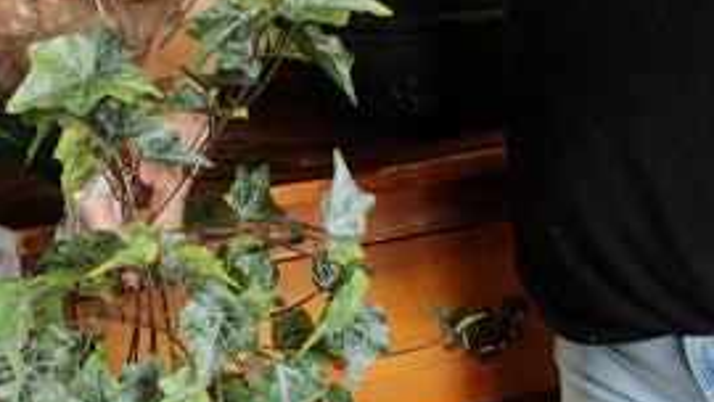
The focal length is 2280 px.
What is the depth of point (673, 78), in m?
1.556
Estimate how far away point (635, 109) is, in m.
1.576
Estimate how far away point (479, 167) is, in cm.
183.5
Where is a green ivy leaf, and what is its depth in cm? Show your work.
Position in the image: (78, 75)
Edge pixels: (9, 101), (133, 64)
Size in pixels = √((133 − 9)² + (101 − 64)²) = 129 px
Real size ≈ 8.3 cm
Distance = focal length × real size / size in pixels = 2280 × 8.3 / 129 = 146.7 cm
